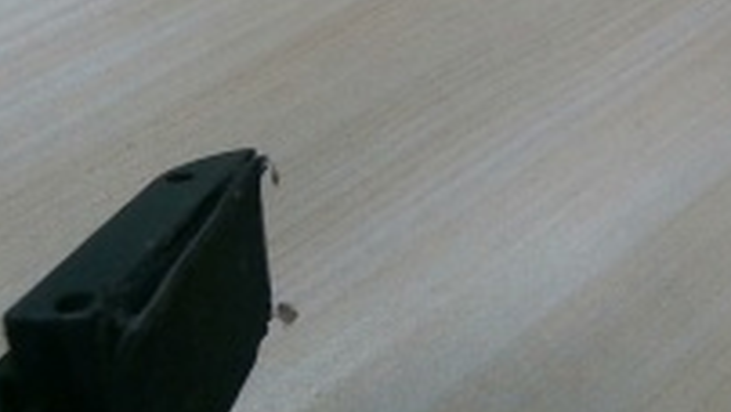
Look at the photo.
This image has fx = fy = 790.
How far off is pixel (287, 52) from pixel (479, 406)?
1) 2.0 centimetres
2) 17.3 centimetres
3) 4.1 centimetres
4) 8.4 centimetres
4
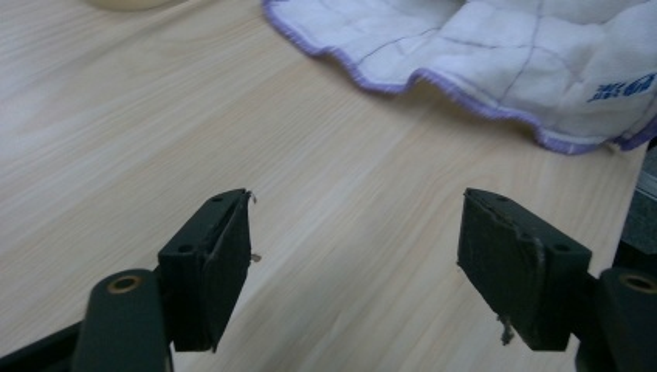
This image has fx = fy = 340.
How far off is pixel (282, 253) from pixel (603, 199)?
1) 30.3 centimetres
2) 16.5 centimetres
2
